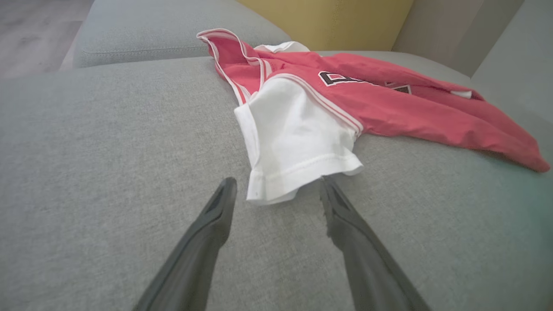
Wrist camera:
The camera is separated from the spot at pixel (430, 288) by 134 mm.
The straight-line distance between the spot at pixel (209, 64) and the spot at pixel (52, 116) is 190 mm.
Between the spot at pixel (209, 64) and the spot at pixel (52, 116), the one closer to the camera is the spot at pixel (52, 116).
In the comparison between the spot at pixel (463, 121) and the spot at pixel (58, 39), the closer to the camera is the spot at pixel (463, 121).
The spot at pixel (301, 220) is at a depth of 146 mm.
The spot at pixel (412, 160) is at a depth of 204 mm.
